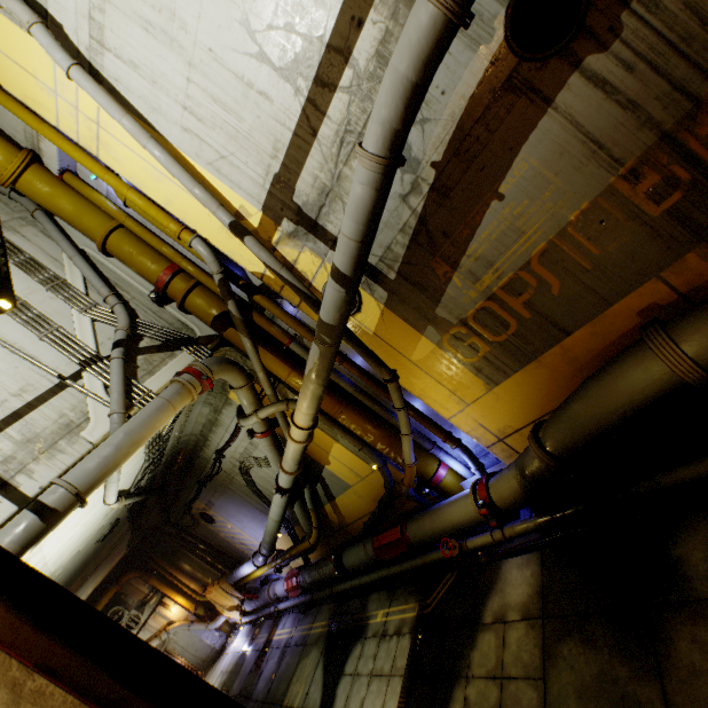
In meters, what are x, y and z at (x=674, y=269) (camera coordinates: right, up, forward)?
(4.30, 1.13, 4.99)

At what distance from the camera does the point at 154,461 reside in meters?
10.2

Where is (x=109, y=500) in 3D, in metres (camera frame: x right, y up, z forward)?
(-5.73, -3.42, 8.46)

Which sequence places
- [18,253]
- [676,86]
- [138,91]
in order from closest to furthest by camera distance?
[676,86] < [138,91] < [18,253]

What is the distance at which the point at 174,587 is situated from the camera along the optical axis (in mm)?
19576

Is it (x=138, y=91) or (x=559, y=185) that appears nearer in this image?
(x=559, y=185)

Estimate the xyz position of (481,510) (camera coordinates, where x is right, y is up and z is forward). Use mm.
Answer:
(2413, -2960, 6933)

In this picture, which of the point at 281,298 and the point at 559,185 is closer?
the point at 559,185

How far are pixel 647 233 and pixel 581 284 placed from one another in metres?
0.96

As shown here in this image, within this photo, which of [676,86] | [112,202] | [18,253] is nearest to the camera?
[676,86]

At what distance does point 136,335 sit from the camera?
26.5ft

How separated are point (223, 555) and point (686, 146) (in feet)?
69.4

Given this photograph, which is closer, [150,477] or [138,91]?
[138,91]

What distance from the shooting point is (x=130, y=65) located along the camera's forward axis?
6.09 meters

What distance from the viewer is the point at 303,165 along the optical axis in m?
5.99

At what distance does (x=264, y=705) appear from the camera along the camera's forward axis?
11.1 metres

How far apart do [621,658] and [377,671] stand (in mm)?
5390

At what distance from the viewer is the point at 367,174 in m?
4.53

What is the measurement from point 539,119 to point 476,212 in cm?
128

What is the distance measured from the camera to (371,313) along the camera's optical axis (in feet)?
23.4

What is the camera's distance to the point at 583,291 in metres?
5.55

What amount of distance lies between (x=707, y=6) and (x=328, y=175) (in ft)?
14.9

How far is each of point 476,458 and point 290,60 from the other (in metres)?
8.16
